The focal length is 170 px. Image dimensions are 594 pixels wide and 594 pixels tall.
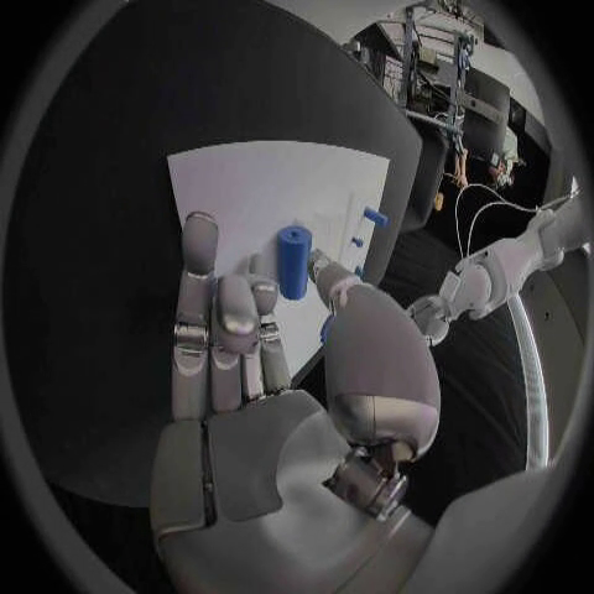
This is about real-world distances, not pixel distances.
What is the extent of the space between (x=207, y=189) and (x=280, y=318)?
16.7cm

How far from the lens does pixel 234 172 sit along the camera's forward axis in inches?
4.10

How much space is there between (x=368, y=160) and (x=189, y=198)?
0.841 ft

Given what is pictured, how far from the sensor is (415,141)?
363 millimetres

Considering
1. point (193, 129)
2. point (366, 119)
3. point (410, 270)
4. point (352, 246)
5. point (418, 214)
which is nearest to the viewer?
point (193, 129)

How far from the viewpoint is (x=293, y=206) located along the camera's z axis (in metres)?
0.158

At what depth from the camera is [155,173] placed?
2.77 inches

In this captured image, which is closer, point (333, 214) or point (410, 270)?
point (333, 214)

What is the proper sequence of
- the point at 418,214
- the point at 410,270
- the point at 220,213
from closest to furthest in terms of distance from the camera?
the point at 220,213 → the point at 418,214 → the point at 410,270

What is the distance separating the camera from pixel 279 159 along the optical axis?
12.3 centimetres

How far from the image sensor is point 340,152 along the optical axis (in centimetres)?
16.8

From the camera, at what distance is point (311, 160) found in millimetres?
146

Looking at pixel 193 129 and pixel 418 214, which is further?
pixel 418 214

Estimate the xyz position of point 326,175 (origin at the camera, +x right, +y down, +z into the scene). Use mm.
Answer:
(39, -111, 169)

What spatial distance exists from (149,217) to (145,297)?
0.160ft

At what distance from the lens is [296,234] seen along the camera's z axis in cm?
15.2

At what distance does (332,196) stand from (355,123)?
0.299 ft

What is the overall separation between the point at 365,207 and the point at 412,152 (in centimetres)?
38.6

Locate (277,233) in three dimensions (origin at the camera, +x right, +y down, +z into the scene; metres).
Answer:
(-0.014, -0.051, 0.161)

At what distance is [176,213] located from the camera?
9.2 cm

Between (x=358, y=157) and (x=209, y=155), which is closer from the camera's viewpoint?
(x=209, y=155)

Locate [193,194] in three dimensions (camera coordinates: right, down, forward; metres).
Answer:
(-0.065, -0.054, 0.091)

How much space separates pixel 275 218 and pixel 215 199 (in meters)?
0.060
